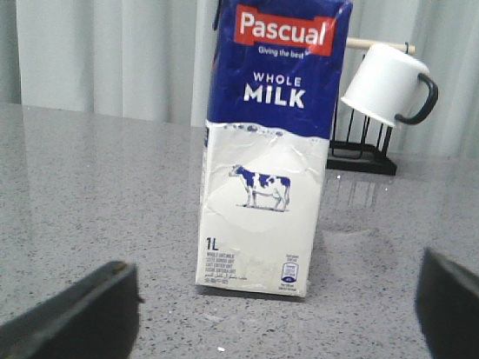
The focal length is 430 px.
> I'd like the distance from the camera to the HOME mug.
530 millimetres.
> How far does the milk carton lie from the point of view of this shot?
241 millimetres.
> Ignore everything else; how wide is the HOME mug?
105 millimetres.
> What's the spatial distance between the milk carton at pixel (279, 56) and the HOME mug at pixel (383, 89)?
320 millimetres.
